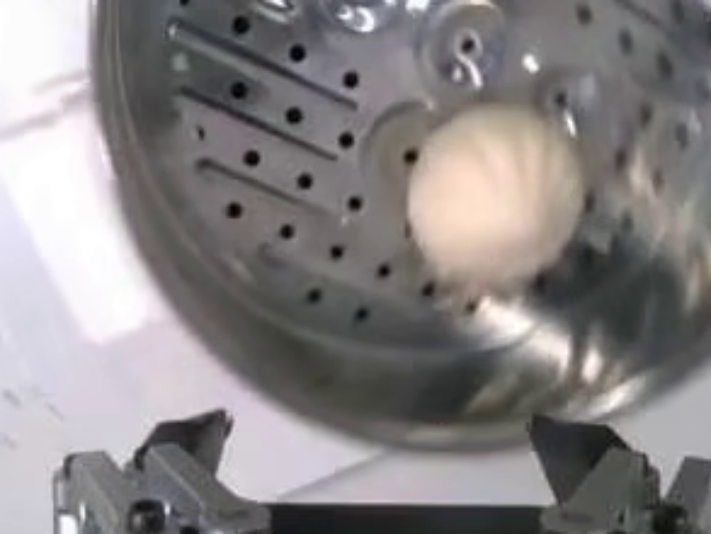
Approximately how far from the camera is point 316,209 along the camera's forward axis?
35.0 cm

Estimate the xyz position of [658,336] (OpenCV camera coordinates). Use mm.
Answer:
(131, 30, 347)

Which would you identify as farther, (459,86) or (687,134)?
(687,134)

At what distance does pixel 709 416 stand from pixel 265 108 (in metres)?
0.352

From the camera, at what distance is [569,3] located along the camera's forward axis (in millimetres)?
355

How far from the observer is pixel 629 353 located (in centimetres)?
34.5

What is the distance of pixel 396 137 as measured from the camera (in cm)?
35.1

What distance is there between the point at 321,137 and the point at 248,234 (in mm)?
52

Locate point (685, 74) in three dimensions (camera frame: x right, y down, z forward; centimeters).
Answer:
(16.1, -9.4, 38.6)

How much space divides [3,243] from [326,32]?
241 millimetres

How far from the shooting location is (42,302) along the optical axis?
1.535 ft

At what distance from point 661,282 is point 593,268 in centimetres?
3.5

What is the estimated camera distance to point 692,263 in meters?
0.359

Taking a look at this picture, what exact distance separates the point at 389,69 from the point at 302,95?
0.131 feet

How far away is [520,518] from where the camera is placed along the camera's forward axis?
16.4cm

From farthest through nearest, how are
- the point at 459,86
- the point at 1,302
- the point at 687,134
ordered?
the point at 1,302
the point at 687,134
the point at 459,86

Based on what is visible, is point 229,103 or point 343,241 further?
point 343,241

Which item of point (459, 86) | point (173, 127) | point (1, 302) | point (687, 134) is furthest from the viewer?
point (1, 302)

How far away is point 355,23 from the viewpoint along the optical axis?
0.328 m

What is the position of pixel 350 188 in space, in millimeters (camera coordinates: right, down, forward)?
(-2, -35, 352)

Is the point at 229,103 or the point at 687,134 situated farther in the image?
the point at 687,134

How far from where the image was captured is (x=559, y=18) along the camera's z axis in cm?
35.5

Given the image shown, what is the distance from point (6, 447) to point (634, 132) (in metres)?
0.407
